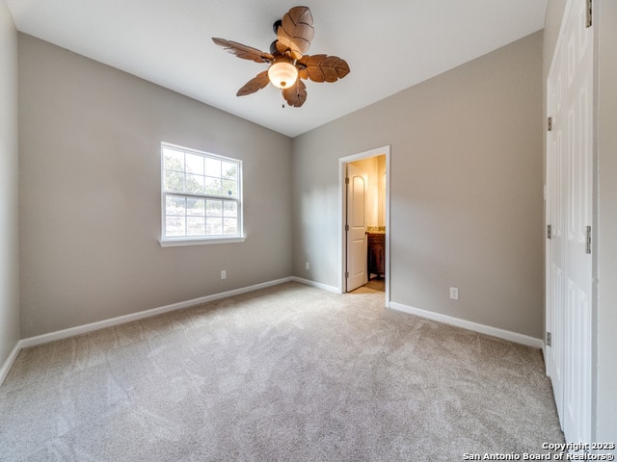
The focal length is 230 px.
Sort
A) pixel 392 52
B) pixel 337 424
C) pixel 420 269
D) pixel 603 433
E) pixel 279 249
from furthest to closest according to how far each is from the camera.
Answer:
pixel 279 249
pixel 420 269
pixel 392 52
pixel 337 424
pixel 603 433

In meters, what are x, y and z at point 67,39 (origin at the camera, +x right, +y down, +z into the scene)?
(-2.17, -1.72, 2.05)

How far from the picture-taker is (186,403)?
1.38 meters

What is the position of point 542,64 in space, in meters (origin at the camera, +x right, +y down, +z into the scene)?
(1.94, -1.38, 1.89)

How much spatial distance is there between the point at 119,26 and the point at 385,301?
12.8ft

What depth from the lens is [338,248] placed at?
357cm

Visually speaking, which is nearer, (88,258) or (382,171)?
(88,258)

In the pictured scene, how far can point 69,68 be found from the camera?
218cm

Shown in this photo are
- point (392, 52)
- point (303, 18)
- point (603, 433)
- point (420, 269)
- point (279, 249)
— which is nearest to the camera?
point (603, 433)

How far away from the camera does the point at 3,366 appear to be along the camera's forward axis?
63.1 inches

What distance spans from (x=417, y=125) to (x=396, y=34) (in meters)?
0.98

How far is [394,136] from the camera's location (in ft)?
9.28

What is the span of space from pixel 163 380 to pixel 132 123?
2.60 meters

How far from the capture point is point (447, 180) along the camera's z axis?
7.95 feet

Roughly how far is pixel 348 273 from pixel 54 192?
350 cm

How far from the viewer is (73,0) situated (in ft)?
5.53

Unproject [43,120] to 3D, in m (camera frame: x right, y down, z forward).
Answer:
(-2.39, -0.99, 2.06)

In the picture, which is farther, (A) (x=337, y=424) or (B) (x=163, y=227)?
(B) (x=163, y=227)

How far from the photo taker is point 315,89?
2.71 m

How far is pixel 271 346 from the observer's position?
6.64ft

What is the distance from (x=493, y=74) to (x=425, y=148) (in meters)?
0.80

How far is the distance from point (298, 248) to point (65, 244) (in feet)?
9.69
